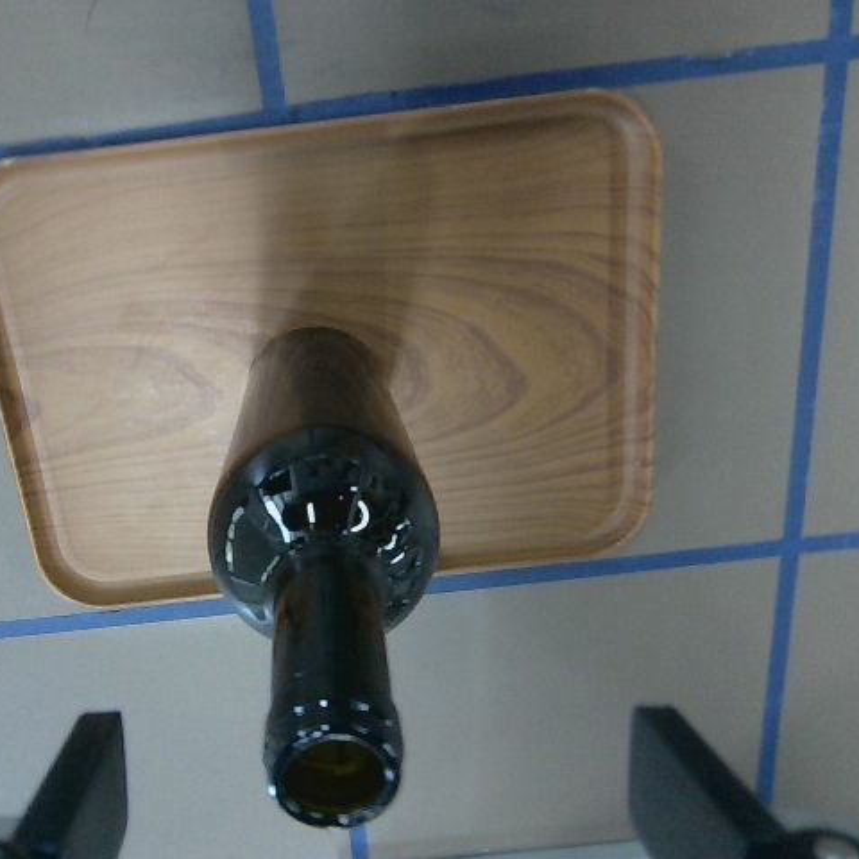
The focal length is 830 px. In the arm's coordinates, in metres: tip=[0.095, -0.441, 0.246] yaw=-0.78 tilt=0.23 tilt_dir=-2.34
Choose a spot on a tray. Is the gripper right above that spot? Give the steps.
Tray: at (478, 240)
Where the gripper would land: (365, 680)
Gap right in the image ≈ 0.068 m
Gap up in the image ≈ 0.067 m
Image right, in the arm's axes = (cos(yaw), sin(yaw)) = (cos(-0.78), sin(-0.78)) = (0.711, -0.703)
Image up, in the arm's axes = (-sin(yaw), cos(yaw)) = (0.703, 0.711)
Move = gap right * image right + gap up * image up = 0.068 * (0.711, -0.703) + 0.067 * (0.703, 0.711) = (0.095, 0.000) m
New position = tip + move = (0.095, -0.441) + (0.095, 0.000) = (0.190, -0.441) m
Length of the move = sqrt(0.095^2 + 0.000^2) = 0.095 m
Lined up (within 0.02 m)? 0.095 >= 0.02, so no
